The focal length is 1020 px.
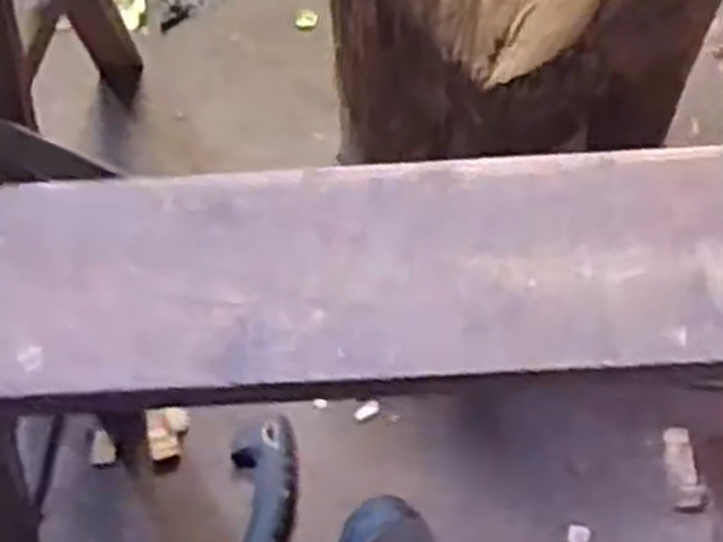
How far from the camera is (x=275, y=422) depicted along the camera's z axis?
1.024 meters

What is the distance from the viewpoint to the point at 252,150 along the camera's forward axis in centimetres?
124.2

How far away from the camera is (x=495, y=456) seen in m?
0.958

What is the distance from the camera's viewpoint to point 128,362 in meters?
0.540

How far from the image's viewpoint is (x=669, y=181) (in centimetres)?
55.6

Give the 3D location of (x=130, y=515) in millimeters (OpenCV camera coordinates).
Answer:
(-215, 228, 1021)

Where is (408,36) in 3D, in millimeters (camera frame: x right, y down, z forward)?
(39, -197, 841)

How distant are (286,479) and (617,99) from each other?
1.531 feet

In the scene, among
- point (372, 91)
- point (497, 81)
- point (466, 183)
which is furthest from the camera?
point (372, 91)

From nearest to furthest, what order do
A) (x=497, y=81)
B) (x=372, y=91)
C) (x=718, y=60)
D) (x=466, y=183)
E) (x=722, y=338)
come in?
(x=722, y=338) → (x=466, y=183) → (x=497, y=81) → (x=372, y=91) → (x=718, y=60)

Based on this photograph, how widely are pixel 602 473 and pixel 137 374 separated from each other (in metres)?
0.535

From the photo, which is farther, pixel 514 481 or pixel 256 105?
pixel 256 105

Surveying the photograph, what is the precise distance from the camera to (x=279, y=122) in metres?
1.254

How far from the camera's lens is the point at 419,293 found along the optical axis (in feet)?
1.758

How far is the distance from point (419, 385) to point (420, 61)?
1.354ft

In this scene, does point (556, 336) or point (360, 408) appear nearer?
point (556, 336)

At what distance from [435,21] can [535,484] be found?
42.1cm

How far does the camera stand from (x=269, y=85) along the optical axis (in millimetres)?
1271

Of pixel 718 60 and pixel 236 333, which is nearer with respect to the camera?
pixel 236 333

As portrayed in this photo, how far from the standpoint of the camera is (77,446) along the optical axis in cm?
108.9

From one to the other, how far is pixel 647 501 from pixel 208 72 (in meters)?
0.729

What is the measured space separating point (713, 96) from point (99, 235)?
826mm

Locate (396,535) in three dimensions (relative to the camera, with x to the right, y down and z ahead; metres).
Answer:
(0.033, 0.228, 0.918)
